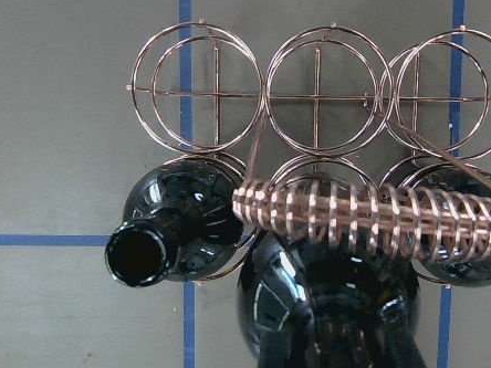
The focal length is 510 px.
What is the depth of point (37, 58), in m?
0.44
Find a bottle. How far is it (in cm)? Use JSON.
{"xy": [180, 231], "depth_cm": 23.0}
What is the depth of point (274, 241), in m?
0.19
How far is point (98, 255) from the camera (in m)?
0.46
